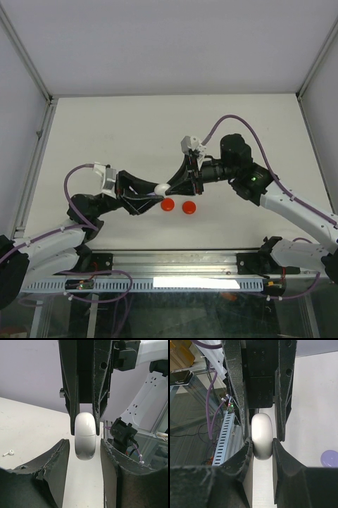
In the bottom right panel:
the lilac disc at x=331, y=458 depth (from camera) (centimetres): 34.2
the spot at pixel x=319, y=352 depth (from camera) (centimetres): 58.0
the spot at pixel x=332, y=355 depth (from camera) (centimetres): 54.4
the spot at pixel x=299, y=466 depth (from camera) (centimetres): 7.5
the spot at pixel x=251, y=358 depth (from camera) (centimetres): 17.8
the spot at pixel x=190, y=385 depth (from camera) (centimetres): 75.3
